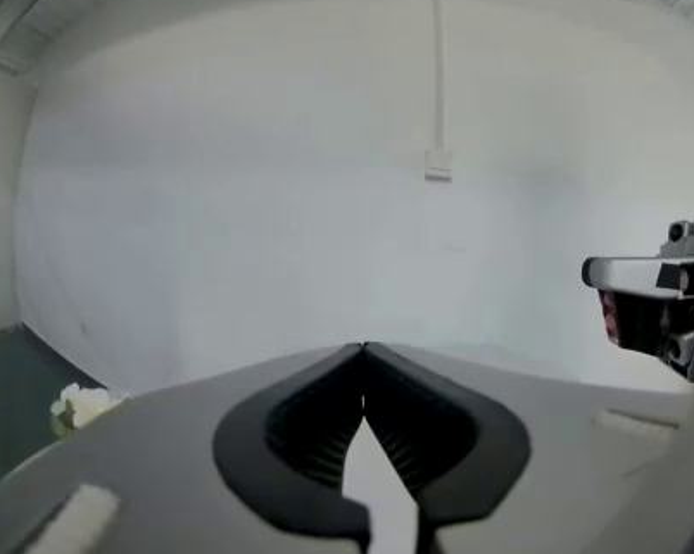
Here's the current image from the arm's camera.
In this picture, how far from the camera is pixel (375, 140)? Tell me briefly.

Somewhere near 78.9 centimeters.

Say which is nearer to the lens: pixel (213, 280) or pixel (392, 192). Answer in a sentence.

Pixel (392, 192) is closer.

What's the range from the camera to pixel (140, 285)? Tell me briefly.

Roughly 104.2 centimeters from the viewpoint.

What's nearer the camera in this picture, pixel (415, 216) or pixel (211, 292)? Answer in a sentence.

Pixel (415, 216) is the nearer one.

